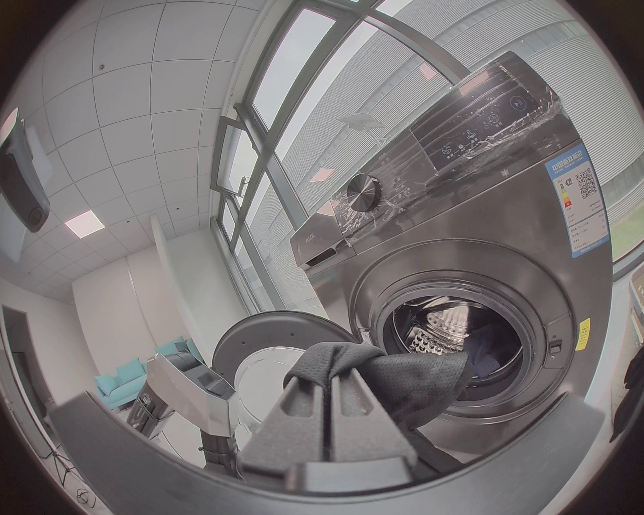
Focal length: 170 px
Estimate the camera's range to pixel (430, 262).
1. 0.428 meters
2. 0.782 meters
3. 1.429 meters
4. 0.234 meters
4
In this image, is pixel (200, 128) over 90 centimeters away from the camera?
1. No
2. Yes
2
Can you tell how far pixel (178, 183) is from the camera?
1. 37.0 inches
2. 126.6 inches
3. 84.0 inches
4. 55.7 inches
3
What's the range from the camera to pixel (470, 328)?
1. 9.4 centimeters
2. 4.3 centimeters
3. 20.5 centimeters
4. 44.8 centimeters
4
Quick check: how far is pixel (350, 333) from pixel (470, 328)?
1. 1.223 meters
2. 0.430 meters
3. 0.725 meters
2
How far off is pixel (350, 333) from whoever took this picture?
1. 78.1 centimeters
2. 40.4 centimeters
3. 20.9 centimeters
2
